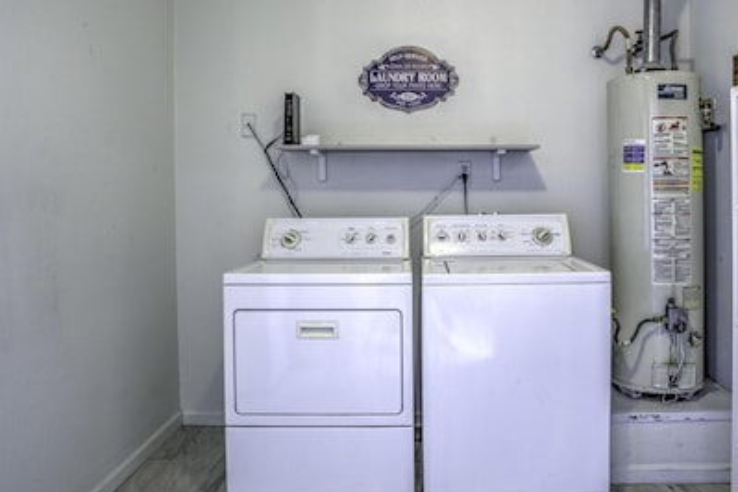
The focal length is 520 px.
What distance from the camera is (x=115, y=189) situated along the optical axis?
6.97ft

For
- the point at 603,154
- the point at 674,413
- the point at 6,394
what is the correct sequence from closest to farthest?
the point at 6,394 → the point at 674,413 → the point at 603,154

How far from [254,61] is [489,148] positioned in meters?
1.21

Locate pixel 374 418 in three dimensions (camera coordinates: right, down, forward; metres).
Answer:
(0.03, 0.57, 1.81)

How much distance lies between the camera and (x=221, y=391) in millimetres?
2694

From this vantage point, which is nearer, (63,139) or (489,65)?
(63,139)

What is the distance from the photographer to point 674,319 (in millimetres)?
2020

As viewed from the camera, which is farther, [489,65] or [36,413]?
[489,65]

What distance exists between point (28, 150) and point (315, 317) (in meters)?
1.01

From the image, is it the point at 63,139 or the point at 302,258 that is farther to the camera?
the point at 302,258

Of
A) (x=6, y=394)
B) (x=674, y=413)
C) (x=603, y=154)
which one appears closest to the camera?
(x=6, y=394)

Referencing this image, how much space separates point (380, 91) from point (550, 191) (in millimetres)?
951

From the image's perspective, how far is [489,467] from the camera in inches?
70.8

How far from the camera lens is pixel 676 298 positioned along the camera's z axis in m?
2.03

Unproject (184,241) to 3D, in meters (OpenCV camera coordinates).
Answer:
(-0.88, -0.03, 2.64)

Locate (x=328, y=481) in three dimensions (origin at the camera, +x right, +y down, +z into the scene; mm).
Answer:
(-126, 785, 1856)

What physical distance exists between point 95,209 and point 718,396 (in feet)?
8.32

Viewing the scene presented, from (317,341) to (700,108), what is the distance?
182cm

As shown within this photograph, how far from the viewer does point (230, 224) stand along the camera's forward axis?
2611 millimetres

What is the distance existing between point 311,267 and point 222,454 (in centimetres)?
100

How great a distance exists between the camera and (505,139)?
2.43 m

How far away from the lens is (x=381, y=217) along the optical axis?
2.35 m

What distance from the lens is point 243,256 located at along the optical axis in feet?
8.62
